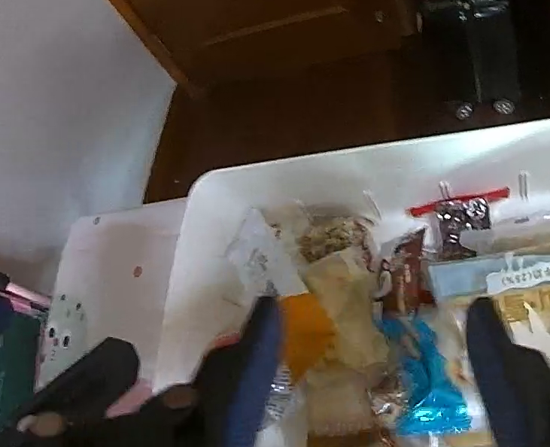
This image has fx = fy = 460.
**When you look at this photo, can you tell me which of the two, the surface at (x=290, y=60) or the surface at (x=252, y=257), is positioned farther away from the camera that took it?**
The surface at (x=290, y=60) is the more distant one.

**Looking at this photo, what's the depth of the surface at (x=202, y=53)?**
That's 1.52 m.

**What's the depth of the surface at (x=320, y=148) in this frame?**
I'd estimate 1.29 m.

